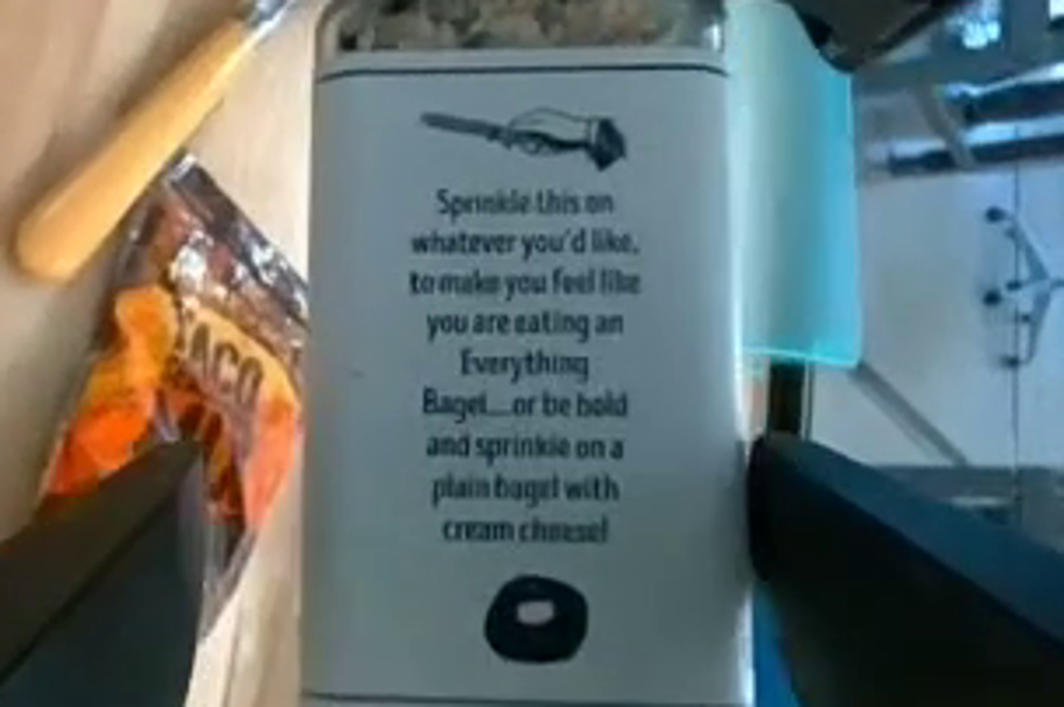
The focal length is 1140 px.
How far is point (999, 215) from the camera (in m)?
4.405
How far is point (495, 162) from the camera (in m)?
0.110
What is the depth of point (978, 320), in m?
4.176
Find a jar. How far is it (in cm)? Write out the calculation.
Position in the image: (526, 540)
Endpoints: (309, 374), (736, 374)
Span in pixels = 736 − 309 = 427 px
True span ≈ 4.0 cm
Distance from the camera = focal length × true span / span in pixels = 1140 × 4.0 / 427 = 10.7 cm
